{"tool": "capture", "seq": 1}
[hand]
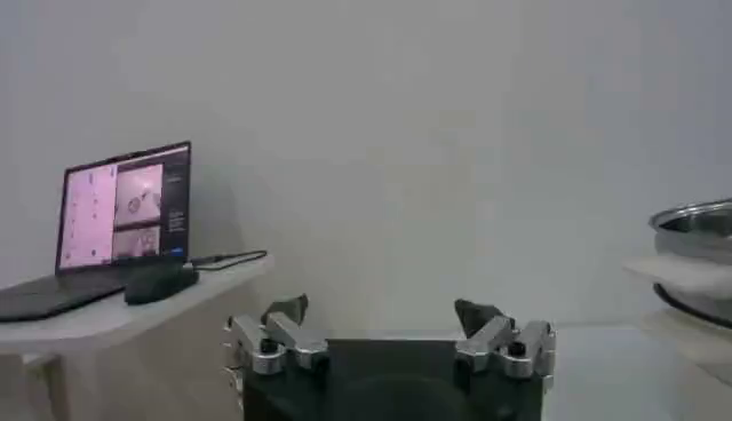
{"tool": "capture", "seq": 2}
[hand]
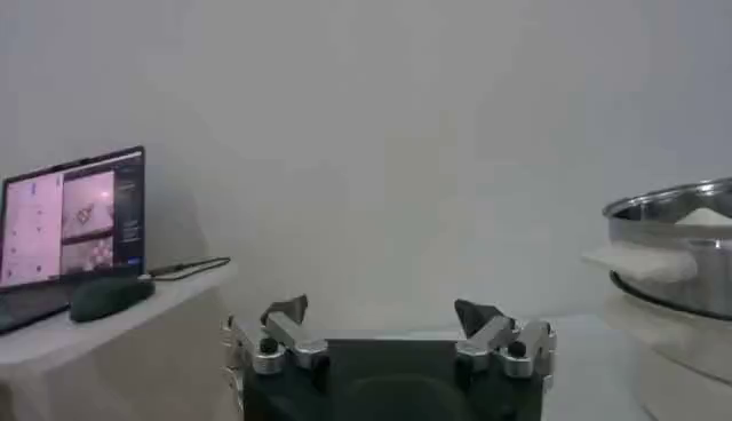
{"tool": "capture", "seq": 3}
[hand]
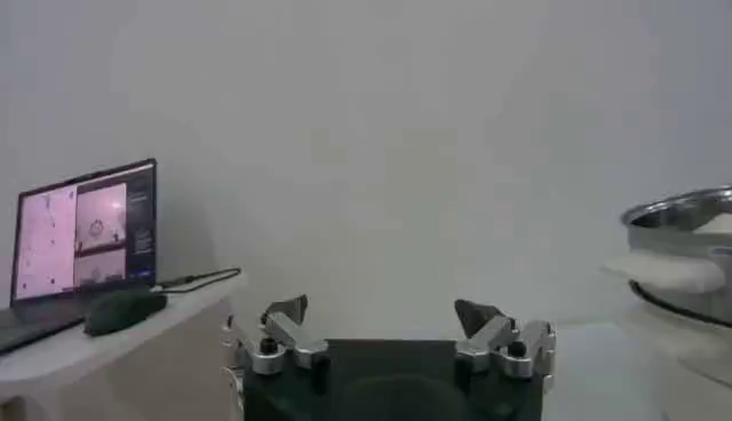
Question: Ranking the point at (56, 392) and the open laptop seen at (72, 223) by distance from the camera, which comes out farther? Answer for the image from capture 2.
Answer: The point at (56, 392)

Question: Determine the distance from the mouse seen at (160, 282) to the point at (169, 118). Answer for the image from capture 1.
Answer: 520 millimeters

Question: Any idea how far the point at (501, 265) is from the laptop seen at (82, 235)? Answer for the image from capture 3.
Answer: 823 millimeters

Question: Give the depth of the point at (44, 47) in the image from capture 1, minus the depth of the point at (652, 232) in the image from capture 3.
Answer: 630 millimeters

